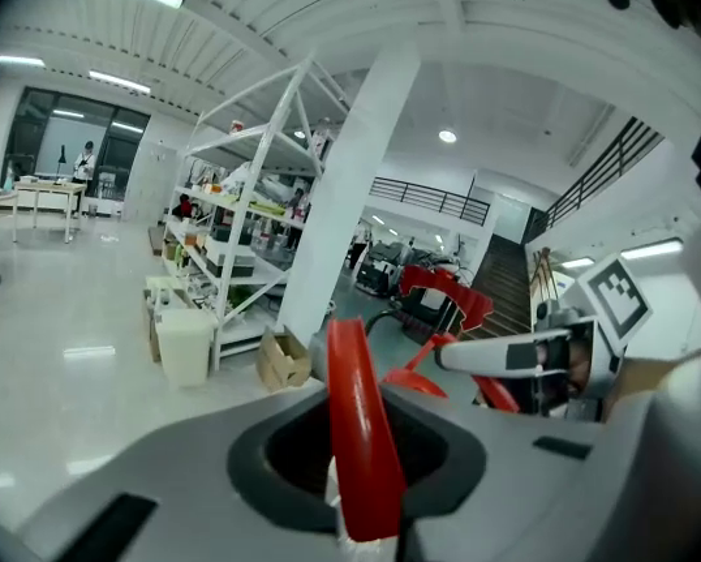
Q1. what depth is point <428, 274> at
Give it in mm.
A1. Approximately 1799 mm.

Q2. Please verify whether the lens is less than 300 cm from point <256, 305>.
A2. Yep

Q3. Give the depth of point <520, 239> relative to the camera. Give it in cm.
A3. Roughly 583.1 cm from the viewpoint.

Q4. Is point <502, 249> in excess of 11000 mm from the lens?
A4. Nope

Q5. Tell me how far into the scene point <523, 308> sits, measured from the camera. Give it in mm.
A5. Somewhere near 2924 mm.

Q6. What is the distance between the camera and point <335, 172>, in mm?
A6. Around 1121 mm.

